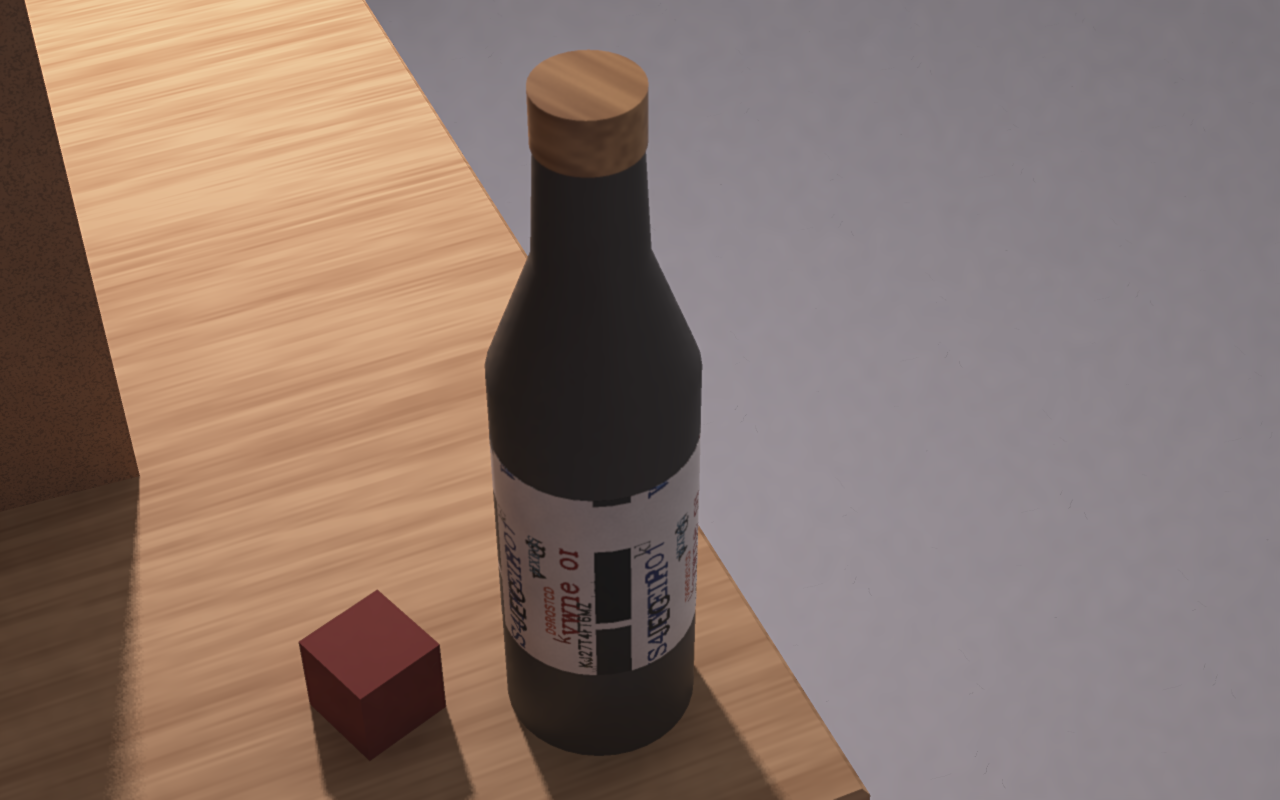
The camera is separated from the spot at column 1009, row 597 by 151.8 cm.
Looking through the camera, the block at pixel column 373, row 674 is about 62.2 cm away.
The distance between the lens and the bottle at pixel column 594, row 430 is 54.2 cm.
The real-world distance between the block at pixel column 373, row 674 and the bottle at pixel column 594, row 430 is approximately 13.0 cm.
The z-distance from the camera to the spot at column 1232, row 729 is 143.0 cm.
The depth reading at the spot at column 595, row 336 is 53.1 cm.
